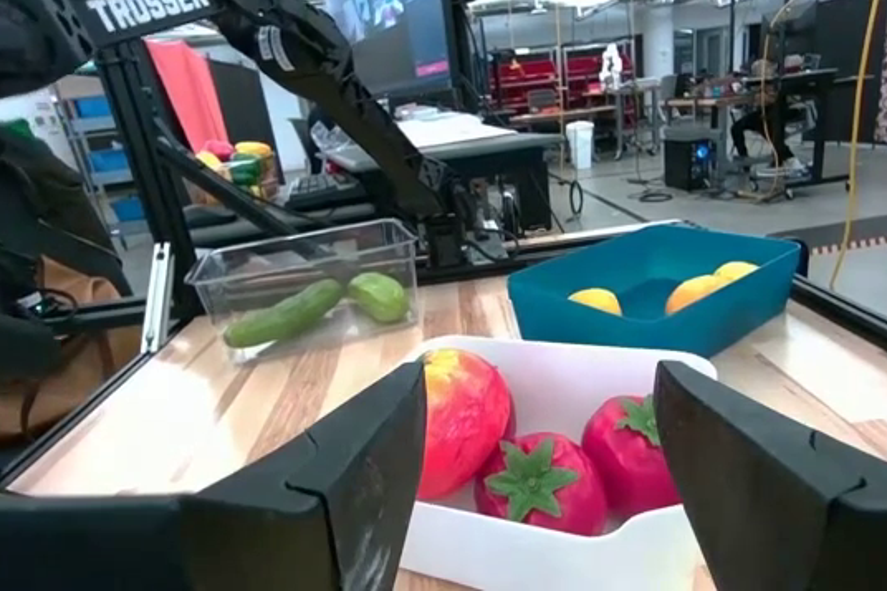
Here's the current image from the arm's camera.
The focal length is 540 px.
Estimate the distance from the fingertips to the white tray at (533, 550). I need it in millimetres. 164
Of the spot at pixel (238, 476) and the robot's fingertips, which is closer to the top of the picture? the robot's fingertips
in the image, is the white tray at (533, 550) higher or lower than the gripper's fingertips lower
